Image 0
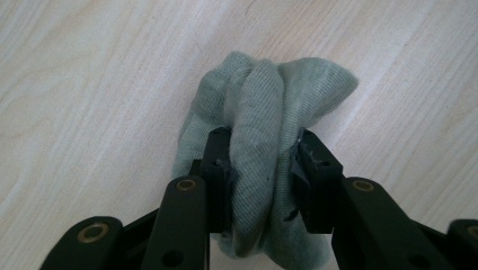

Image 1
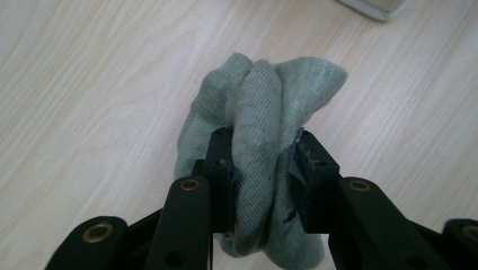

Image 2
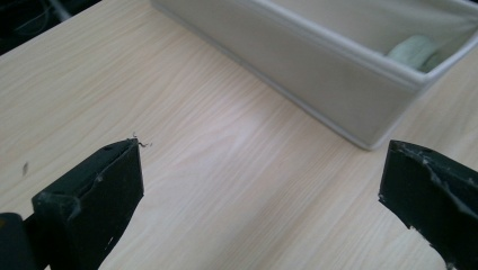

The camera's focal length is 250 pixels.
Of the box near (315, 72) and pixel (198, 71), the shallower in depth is the box near (315, 72).
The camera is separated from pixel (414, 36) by 231 millimeters.
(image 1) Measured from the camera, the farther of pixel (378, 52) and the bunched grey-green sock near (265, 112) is pixel (378, 52).
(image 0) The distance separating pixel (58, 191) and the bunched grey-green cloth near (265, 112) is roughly 117 millimeters.
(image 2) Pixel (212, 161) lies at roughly 259 millimeters from the camera.
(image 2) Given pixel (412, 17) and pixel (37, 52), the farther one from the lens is pixel (37, 52).
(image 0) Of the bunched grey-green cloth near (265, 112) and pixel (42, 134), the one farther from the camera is pixel (42, 134).
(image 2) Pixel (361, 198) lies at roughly 230 millimeters from the camera.
